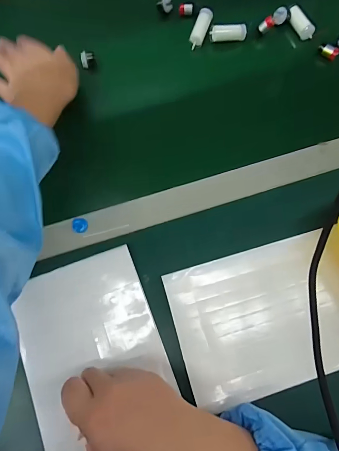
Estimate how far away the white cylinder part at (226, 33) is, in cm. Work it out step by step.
Edge pixels: (209, 34), (247, 32)
True size ≈ 5.7 cm
Size in the image = sqrt((247 - 209)^2 + (34 - 32)^2) = 38 px
Focal length ≈ 310 px
Depth = focal length * true size / size in the image = 310 * 5.7 / 38 = 46.5 cm
